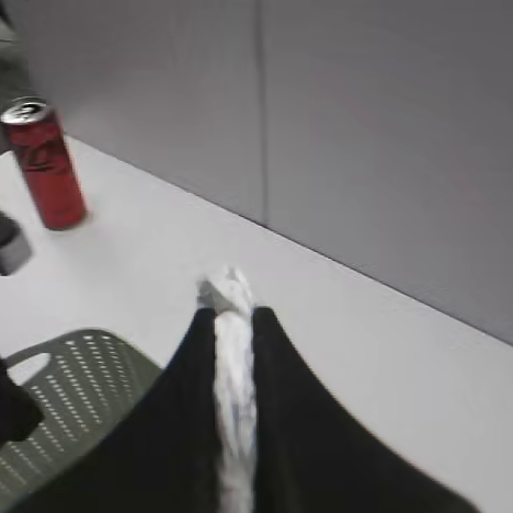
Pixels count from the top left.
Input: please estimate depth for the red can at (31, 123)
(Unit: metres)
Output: 0.528 m
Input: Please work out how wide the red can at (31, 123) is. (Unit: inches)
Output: 2.0 in
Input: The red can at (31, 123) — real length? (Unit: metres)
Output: 0.148 m
